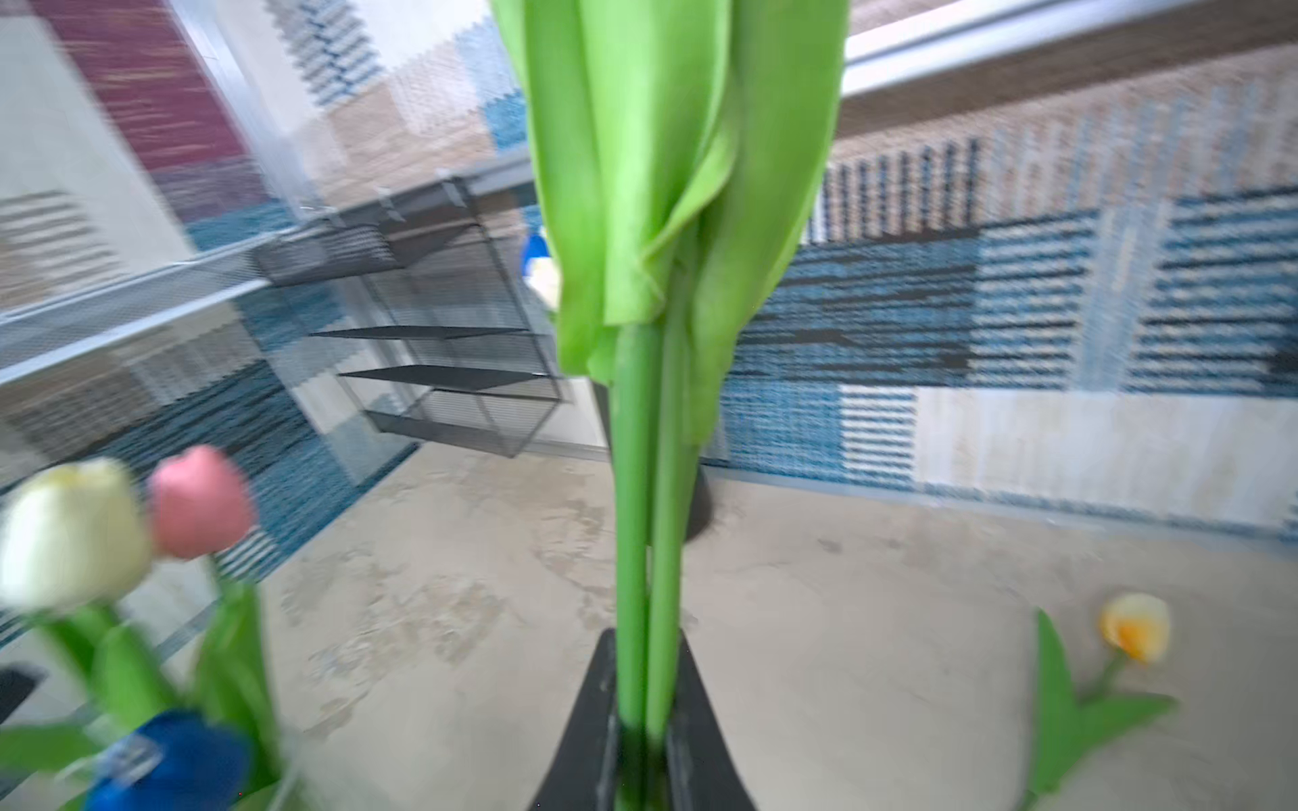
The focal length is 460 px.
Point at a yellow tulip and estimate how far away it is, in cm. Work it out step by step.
Location: (1133, 618)
Edge pixels: (1126, 653), (1147, 594)
Size in the image = √((1147 - 1126)² + (653 - 594)²) = 63 px
Real size ≈ 4.4 cm
Distance = focal length · real size / size in the image = 460 · 4.4 / 63 = 32.1 cm
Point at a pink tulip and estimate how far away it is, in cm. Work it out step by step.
Location: (205, 513)
Edge pixels: (181, 455), (214, 552)
Size in the image = √((214 - 181)² + (552 - 455)²) = 102 px
Real size ≈ 4.3 cm
Distance = focal length · real size / size in the image = 460 · 4.3 / 102 = 19.4 cm
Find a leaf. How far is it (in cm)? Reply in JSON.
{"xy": [132, 688], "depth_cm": 16.2}
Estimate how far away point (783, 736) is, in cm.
33.4
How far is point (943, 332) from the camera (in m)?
0.41
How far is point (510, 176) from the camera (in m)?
0.49
